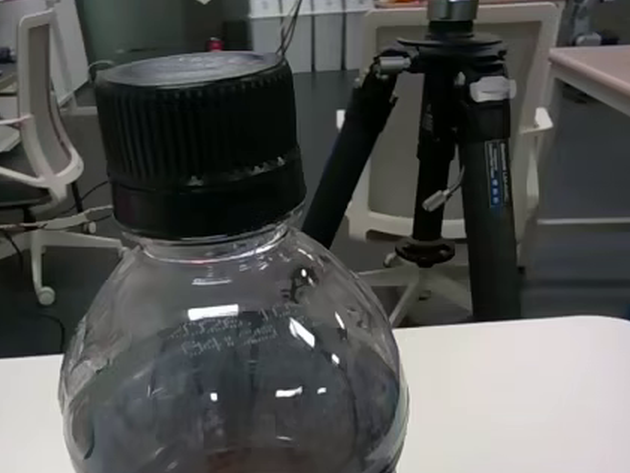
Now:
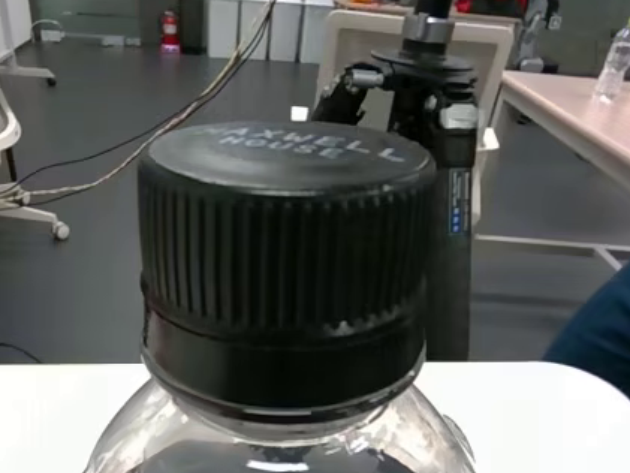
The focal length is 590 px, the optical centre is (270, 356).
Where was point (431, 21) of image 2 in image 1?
[454, 0]
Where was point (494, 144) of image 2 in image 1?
[548, 123]
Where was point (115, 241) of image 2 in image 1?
hidden
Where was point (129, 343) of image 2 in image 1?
hidden
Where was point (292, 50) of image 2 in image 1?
[337, 58]
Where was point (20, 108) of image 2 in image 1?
[81, 145]
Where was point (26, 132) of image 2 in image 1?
[87, 165]
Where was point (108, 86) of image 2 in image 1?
hidden
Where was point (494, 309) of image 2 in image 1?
[565, 294]
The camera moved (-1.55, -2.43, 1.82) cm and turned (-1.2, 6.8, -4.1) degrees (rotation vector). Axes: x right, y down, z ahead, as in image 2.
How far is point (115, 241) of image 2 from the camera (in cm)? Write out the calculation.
Same point in image 1: hidden, so can't triangulate
Depth ≈ 233.2 cm
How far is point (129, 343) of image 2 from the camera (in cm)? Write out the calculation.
Same point in image 1: hidden, so can't triangulate
Depth ≈ 178.8 cm
